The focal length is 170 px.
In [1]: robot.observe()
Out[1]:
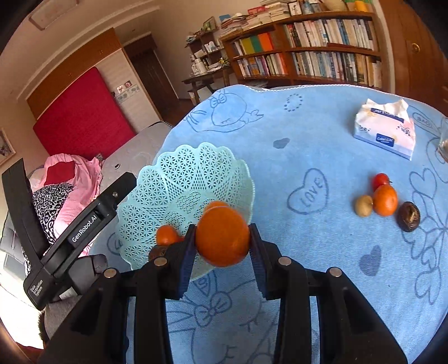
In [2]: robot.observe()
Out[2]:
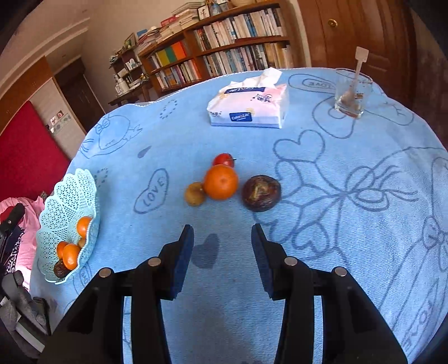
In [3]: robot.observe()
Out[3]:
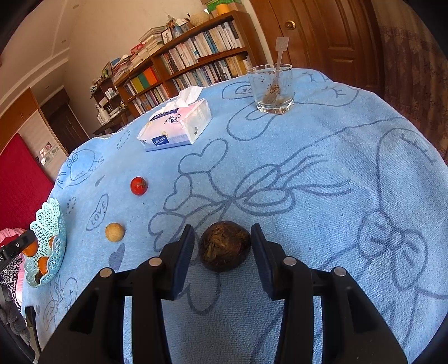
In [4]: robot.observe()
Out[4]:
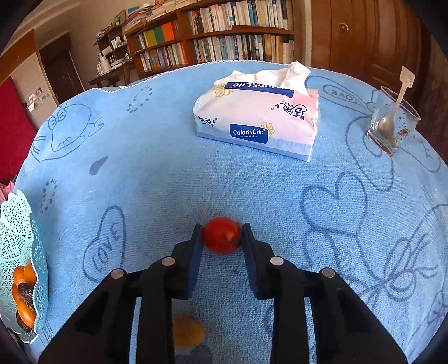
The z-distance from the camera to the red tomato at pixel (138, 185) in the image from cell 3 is 225 mm.
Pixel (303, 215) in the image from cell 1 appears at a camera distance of 200 mm.
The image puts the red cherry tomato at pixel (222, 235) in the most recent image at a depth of 107 mm.
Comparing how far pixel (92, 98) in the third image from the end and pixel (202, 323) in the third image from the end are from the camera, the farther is pixel (92, 98) in the third image from the end.
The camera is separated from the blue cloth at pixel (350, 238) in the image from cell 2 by 122 mm.
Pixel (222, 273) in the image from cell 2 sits 144 mm from the camera.
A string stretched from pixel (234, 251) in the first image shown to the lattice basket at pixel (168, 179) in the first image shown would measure 229 mm.
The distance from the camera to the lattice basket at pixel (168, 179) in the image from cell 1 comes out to 297 mm.
